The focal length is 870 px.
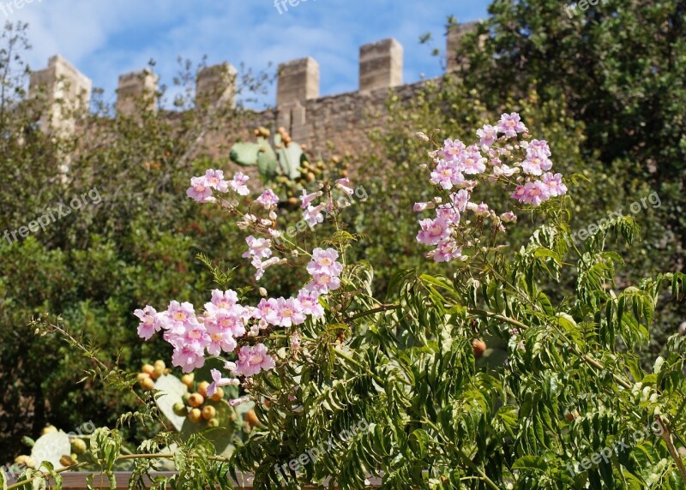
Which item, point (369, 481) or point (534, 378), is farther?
point (369, 481)

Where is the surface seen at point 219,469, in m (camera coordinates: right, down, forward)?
(-0.35, 0.63, 2.43)

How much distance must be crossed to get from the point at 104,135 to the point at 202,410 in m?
6.56

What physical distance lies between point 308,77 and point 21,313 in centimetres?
603

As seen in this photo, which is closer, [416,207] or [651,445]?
[651,445]

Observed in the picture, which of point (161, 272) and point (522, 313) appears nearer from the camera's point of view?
point (522, 313)

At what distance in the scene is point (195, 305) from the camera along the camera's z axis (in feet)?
25.1

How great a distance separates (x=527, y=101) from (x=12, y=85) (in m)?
5.97

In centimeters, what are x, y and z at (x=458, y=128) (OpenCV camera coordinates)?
(125, -127, 943)

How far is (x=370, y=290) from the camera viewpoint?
103 inches

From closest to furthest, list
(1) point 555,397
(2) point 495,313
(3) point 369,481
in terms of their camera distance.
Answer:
1. (1) point 555,397
2. (2) point 495,313
3. (3) point 369,481

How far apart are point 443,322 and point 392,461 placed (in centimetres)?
40

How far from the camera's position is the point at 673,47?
9938 millimetres

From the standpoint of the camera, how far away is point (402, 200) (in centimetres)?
881

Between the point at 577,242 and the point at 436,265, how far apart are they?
1541 mm

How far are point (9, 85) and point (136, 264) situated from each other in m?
3.10

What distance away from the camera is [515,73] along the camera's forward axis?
10633 millimetres

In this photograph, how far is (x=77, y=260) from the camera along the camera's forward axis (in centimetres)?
818

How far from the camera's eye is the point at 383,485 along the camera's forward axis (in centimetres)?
232

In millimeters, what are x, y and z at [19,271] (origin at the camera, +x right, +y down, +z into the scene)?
(-2928, 244, 7859)

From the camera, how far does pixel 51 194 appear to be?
907 cm

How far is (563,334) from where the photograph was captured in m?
2.21

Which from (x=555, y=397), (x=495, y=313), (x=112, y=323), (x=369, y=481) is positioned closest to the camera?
(x=555, y=397)
